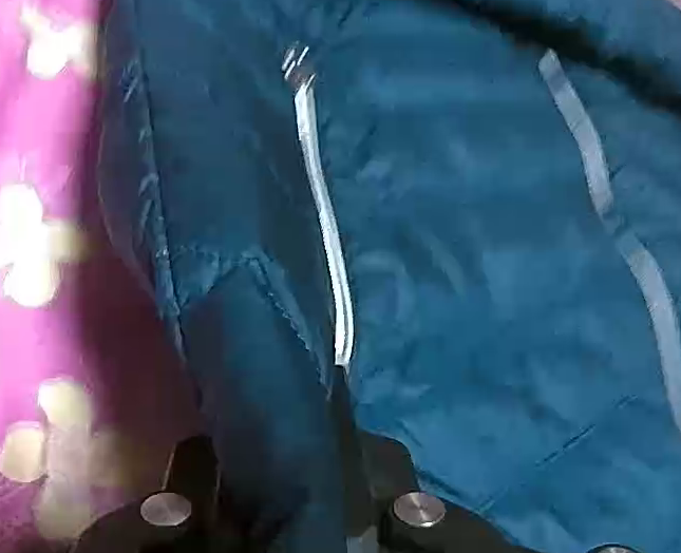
Along the viewing direction, how far away is pixel [546, 63]?
A) 0.368 meters B) 0.574 meters
A) 0.368 meters
Pixel [613, 360] and pixel [26, 197]: which one is nearer to the camera?
A) pixel [26, 197] B) pixel [613, 360]
A) pixel [26, 197]
Ranking pixel [49, 185] and pixel [372, 197] by distance from the camera, which comes out farther?
A) pixel [49, 185] B) pixel [372, 197]
B) pixel [372, 197]
How far does pixel [518, 323] lie from the point of view of this shot?
A) 0.416 meters B) 0.230 meters
B) 0.230 meters
Looking at this photo, what's the depth of pixel [455, 272]?
A) 0.228 meters B) 0.140 meters
A) 0.228 meters
how far pixel [372, 197] from pixel [455, 272]
A) 0.040 meters B) 0.074 meters
A) 0.040 meters
